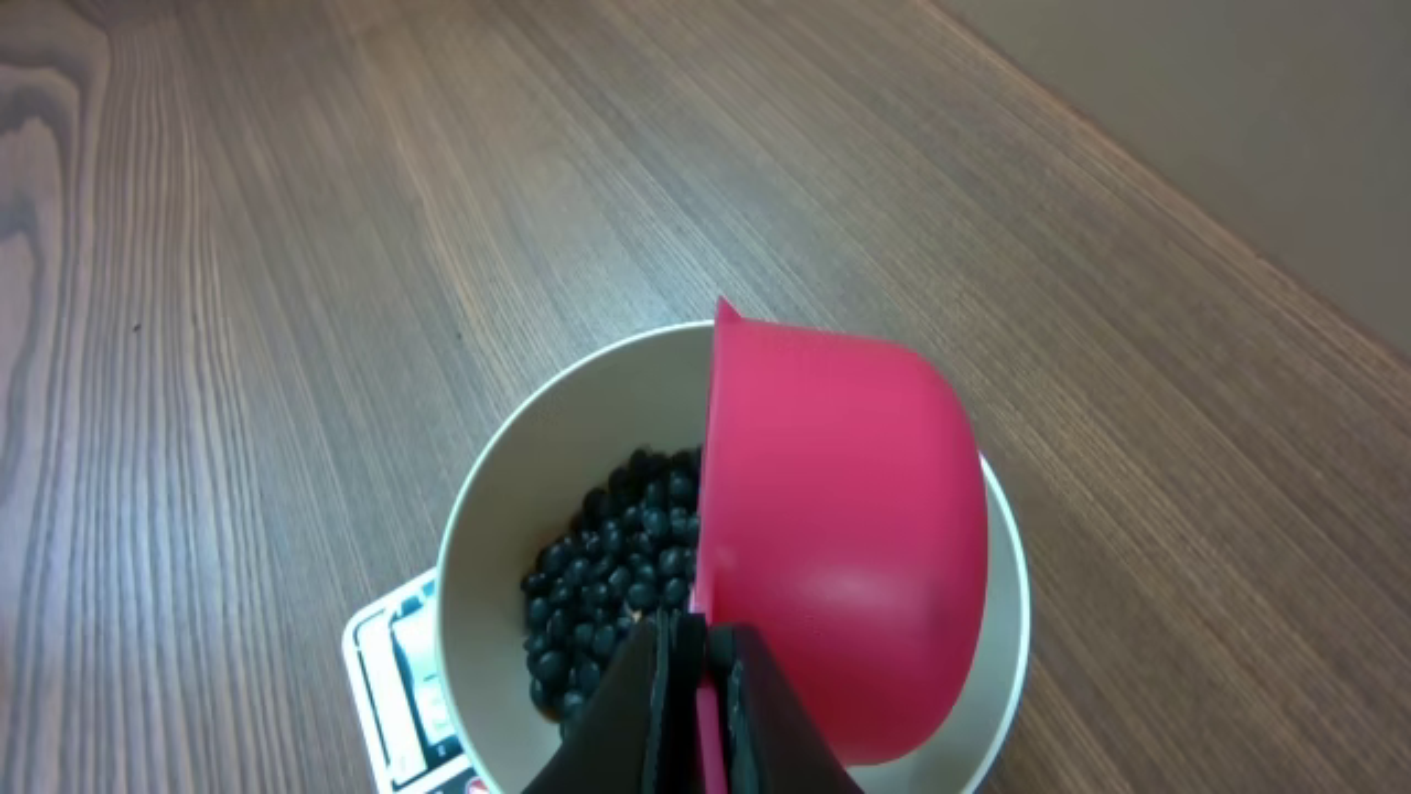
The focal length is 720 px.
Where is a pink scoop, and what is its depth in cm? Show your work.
Position in the image: (845, 530)
Endpoints: (704, 525), (987, 551)
Size in pixels = √((987 - 704)² + (551 - 525)²) = 284 px
Real size ≈ 4.8 cm
Distance = focal length × real size / size in pixels = 720 × 4.8 / 284 = 12.2 cm
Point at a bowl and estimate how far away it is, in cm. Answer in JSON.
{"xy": [620, 404], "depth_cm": 25.7}
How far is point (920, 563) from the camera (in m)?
0.114
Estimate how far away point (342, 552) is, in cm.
32.7
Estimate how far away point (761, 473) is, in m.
0.117
